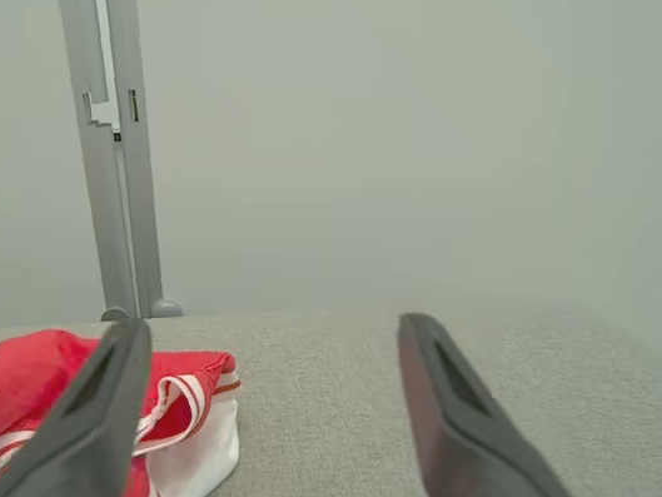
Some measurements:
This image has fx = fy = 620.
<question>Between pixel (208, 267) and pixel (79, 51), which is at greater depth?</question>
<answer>Pixel (208, 267).</answer>
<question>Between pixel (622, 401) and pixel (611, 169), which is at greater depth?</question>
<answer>Pixel (611, 169).</answer>
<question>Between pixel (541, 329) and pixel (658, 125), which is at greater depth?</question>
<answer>Pixel (658, 125).</answer>
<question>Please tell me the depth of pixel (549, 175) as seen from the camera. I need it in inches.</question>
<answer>Approx. 32 inches.</answer>
